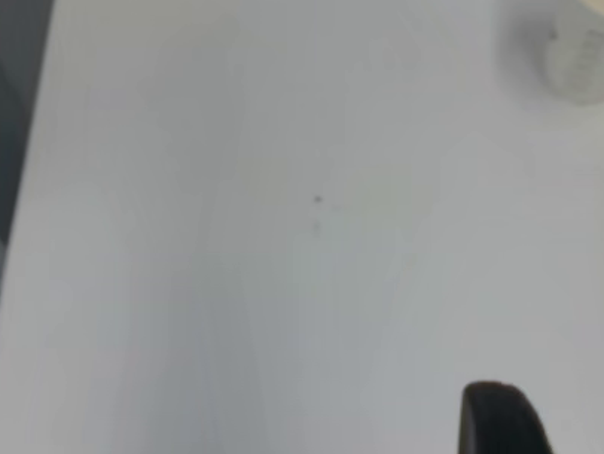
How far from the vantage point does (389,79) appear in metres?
0.683

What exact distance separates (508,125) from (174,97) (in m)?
0.248

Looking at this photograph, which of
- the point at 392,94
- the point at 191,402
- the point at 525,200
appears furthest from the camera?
the point at 392,94

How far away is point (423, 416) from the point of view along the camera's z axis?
0.578m

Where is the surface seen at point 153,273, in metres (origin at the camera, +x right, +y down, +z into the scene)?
(-0.103, 0.032, 0.630)

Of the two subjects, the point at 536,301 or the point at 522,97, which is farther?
the point at 522,97

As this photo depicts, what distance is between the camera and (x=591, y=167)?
64.4cm

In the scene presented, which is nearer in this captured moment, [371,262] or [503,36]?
[371,262]

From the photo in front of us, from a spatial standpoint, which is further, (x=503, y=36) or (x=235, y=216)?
(x=503, y=36)

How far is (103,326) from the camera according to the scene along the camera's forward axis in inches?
24.27

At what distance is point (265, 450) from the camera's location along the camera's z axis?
1.887ft

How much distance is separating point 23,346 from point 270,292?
6.69 inches

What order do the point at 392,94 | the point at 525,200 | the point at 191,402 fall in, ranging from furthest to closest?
the point at 392,94 > the point at 525,200 > the point at 191,402

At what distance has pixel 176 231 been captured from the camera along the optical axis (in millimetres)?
643

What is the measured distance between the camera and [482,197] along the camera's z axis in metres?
0.639

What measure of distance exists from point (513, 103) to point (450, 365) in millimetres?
205

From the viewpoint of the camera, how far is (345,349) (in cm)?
60.0

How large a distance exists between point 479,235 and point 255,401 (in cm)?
19.0

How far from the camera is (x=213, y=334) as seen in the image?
0.609 m

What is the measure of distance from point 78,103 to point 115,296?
16.3 centimetres

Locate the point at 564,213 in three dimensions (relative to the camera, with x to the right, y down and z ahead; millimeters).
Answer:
(181, -9, 630)

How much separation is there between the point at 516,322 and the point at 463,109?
166mm

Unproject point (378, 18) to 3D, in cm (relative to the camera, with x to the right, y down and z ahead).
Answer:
(5.9, -16.1, 70.7)
